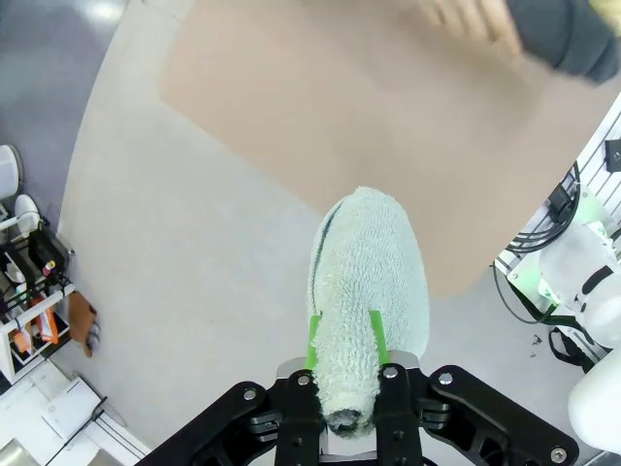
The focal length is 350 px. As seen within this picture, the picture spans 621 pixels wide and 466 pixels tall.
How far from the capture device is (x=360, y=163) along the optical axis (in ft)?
1.552

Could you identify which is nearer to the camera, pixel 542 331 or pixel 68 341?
pixel 542 331

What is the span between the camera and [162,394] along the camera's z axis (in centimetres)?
227.6

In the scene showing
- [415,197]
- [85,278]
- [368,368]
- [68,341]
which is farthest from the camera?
[68,341]

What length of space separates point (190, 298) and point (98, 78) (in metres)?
1.310

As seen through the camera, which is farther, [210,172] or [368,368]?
[210,172]

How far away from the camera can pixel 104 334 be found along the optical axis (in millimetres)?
2233

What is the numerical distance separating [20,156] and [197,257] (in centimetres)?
174.9

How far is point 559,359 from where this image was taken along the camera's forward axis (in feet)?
4.382

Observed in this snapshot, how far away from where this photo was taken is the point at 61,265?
1992mm

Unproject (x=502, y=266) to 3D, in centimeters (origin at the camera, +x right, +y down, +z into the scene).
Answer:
(36.1, 5.6, 58.6)

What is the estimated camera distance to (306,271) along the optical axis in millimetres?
1543

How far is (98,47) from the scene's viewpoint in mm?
1462

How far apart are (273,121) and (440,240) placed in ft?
0.961

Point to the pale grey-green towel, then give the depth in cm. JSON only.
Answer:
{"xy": [367, 281], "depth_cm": 16.0}

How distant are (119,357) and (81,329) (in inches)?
15.22

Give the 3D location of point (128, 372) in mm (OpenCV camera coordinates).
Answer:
(-1377, 1040, 2313)

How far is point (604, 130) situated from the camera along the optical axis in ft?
1.499
